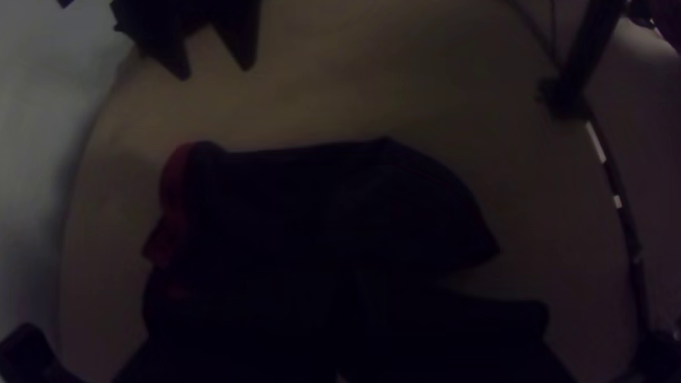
1. what is distance of point (571, 101) to the camera
(Unit: metres) Number only.
0.202
2. what is distance of point (551, 63) to the camera
(Unit: metres) Number only.
0.233
3. what is distance of point (132, 186) to the camera
(Unit: metres) Number only.
0.318
4. what is distance of point (425, 139) to the camera
(Unit: metres) Number only.
0.239
5. what is distance of point (442, 121) to the camera
(Unit: metres) Number only.
0.241
6. what is distance of point (534, 115) to the camera
(Unit: metres) Number only.
0.220
